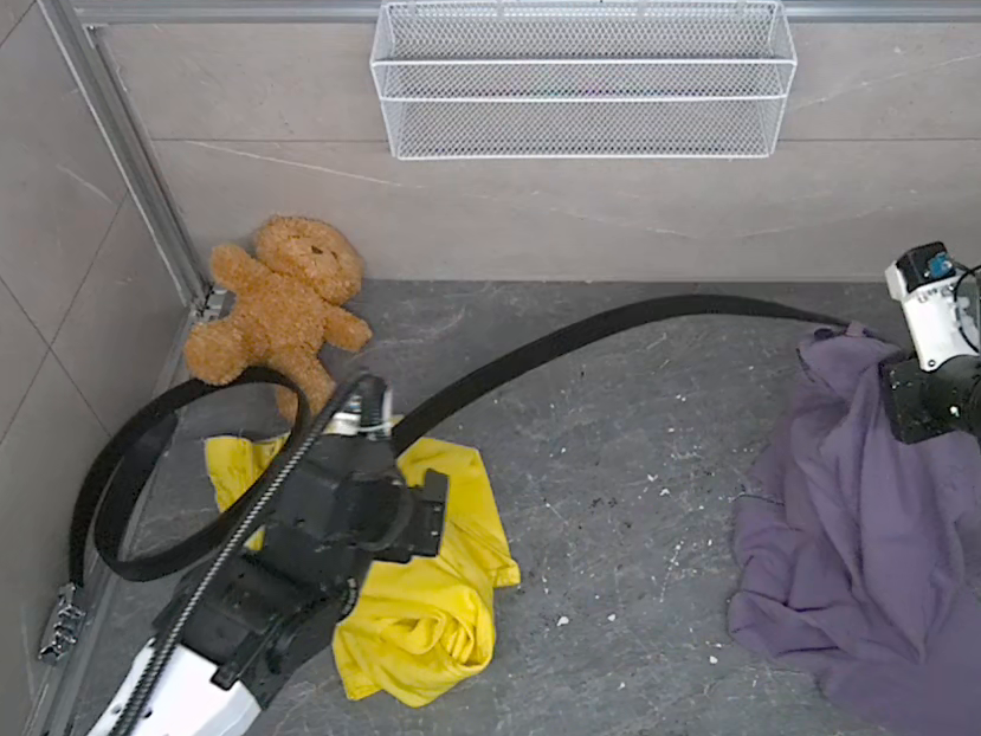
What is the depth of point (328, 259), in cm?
113.2
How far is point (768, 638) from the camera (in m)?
0.887
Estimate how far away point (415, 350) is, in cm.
115.7
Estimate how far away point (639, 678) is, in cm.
88.0
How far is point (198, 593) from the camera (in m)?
0.478
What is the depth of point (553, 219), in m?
1.182
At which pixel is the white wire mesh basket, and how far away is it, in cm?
(432, 79), 91.0 cm
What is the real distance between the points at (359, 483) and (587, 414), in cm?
56.8
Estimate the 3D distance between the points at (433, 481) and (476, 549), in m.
0.287
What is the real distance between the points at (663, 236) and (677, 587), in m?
0.497
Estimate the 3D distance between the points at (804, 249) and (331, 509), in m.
0.871
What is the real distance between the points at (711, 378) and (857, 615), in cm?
35.5
